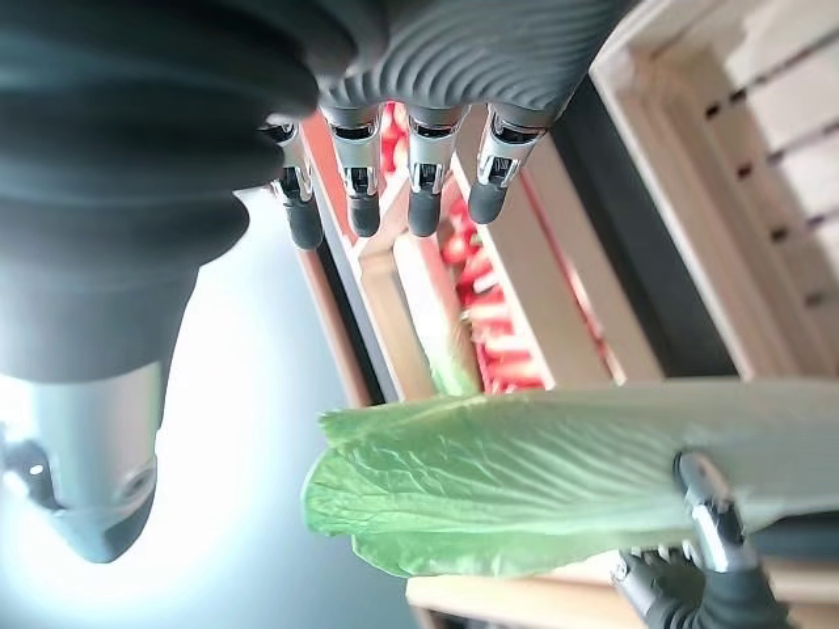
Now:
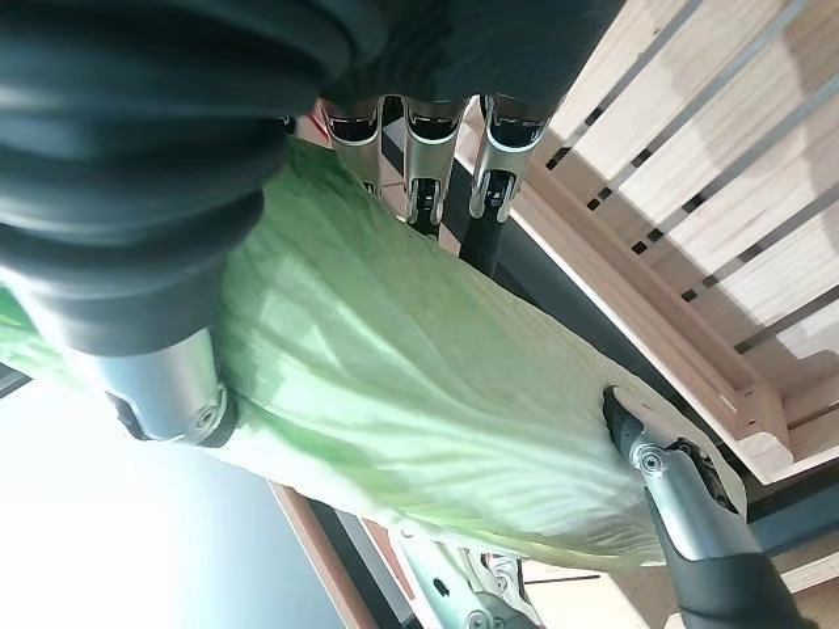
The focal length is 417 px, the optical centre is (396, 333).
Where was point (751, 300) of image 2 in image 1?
out of view
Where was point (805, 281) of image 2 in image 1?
out of view
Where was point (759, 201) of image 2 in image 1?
out of view
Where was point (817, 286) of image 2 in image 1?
out of view
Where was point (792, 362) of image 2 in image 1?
out of view
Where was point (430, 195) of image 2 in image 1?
moved
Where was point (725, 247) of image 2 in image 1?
out of view
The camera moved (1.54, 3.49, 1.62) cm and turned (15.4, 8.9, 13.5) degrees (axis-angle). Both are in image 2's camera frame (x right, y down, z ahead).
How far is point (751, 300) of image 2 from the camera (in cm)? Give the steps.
In image 1: out of view, so can't triangulate
Depth: about 44.7 cm
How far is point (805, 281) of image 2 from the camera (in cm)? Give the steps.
In image 1: out of view, so can't triangulate
Depth: about 41.5 cm
